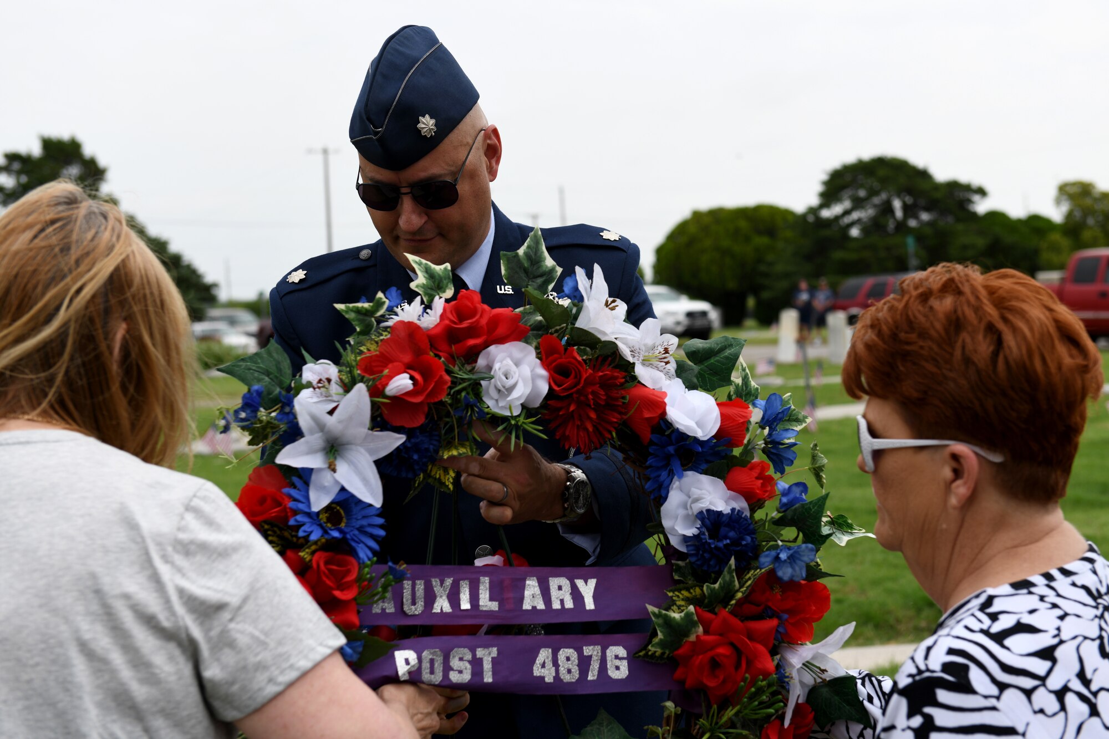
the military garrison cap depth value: 5.4 feet
